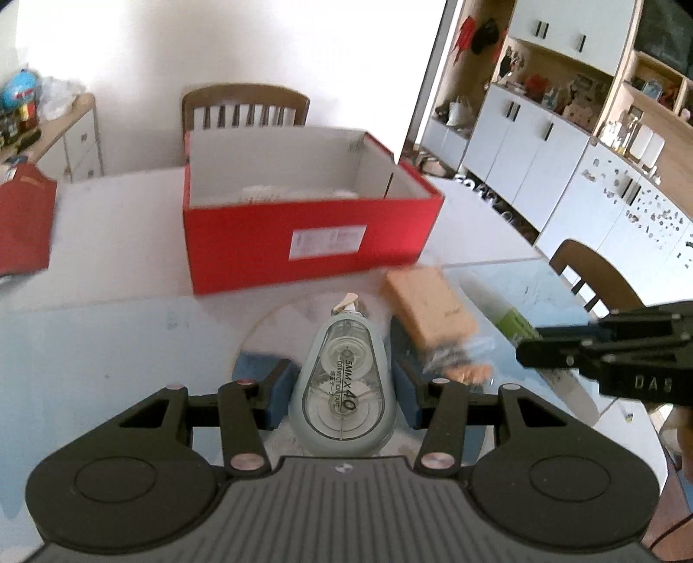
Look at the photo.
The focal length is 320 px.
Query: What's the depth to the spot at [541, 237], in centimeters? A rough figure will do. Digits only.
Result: 191
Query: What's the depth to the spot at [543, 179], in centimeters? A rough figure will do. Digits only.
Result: 180
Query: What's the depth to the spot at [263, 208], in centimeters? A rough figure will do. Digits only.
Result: 27
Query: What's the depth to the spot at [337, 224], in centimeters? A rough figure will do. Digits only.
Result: 31
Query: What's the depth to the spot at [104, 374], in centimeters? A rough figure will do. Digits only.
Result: 23
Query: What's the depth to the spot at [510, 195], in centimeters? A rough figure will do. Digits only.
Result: 211
